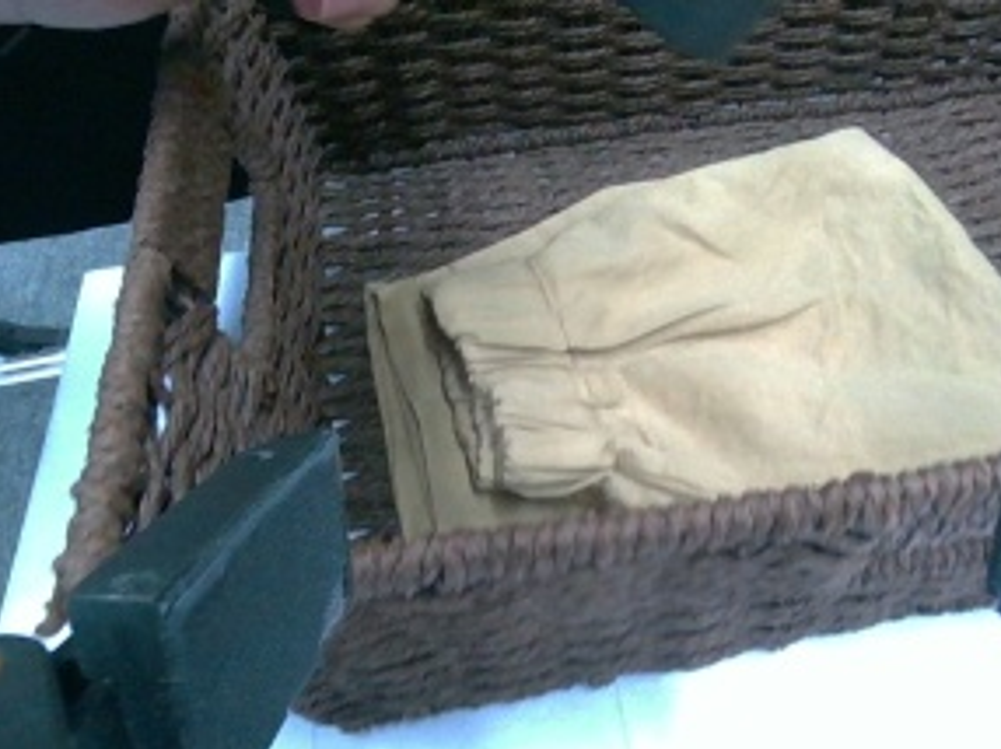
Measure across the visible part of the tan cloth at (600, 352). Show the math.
Real size ≈ 22.8 cm
Endpoints: (384, 394), (999, 276)
Size in the image = sqrt((999 - 384)^2 + (394 - 276)^2) = 626 px
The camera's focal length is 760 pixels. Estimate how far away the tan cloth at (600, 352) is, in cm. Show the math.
Distance from the camera = focal length * real size / size in the image = 760 * 22.8 / 626 = 27.7 cm
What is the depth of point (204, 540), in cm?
6.6
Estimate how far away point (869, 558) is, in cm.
16.6
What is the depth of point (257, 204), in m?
0.257
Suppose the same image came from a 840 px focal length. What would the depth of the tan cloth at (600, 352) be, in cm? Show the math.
Distance from the camera = focal length * real size / size in the image = 840 * 22.8 / 626 = 30.6 cm
